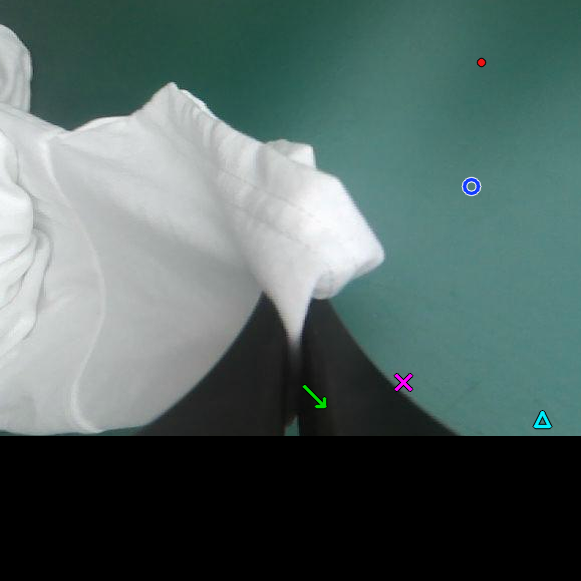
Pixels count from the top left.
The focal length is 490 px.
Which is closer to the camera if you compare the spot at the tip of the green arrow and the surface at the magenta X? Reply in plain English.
The nearer one is the spot at the tip of the green arrow.
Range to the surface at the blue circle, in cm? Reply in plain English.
Looks like 29.6 cm.
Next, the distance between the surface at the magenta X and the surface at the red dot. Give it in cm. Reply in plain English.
That's roughly 19.5 cm.
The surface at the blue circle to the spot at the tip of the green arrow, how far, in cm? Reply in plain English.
About 24.8 cm, straight-line.
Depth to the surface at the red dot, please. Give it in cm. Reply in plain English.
Estimated at 29.8 cm.
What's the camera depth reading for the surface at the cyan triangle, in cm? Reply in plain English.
It's about 28.9 cm away.
